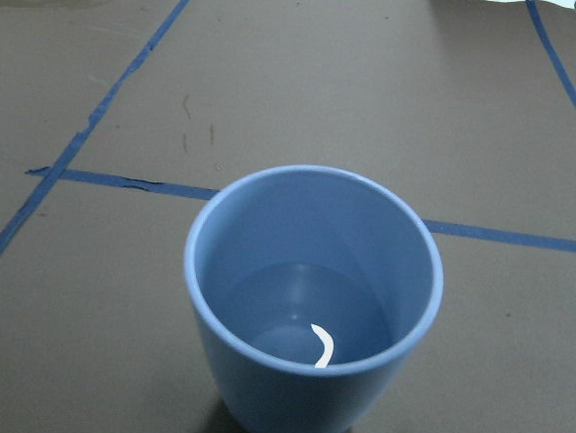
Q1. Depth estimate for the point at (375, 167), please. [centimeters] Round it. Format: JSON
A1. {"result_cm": 34}

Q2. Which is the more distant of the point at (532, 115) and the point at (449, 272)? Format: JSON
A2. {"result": "point at (532, 115)"}

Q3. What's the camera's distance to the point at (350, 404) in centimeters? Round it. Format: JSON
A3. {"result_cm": 16}

